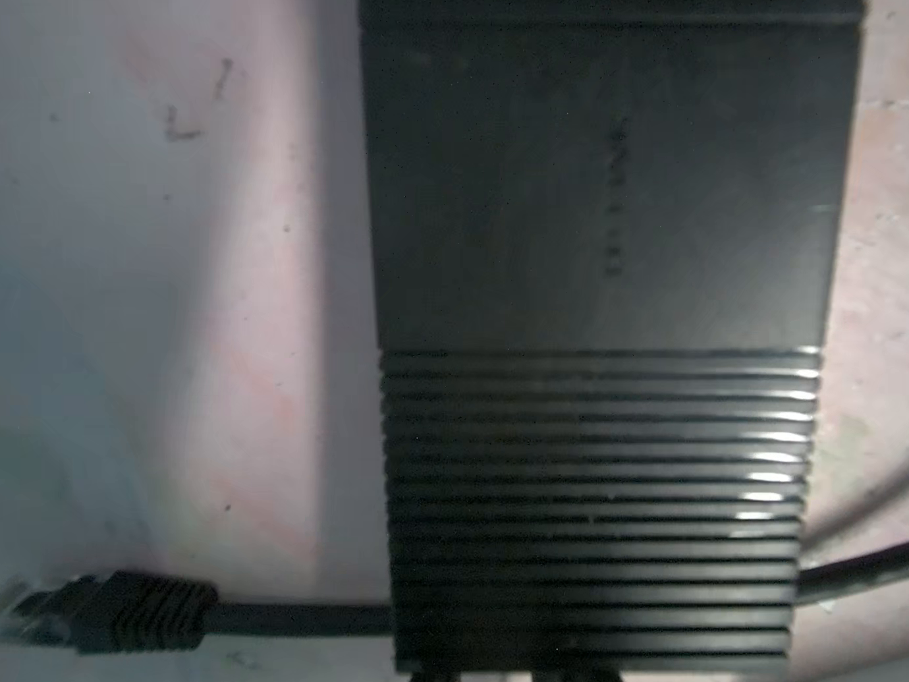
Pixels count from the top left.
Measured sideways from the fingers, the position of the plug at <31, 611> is 105 millimetres left.
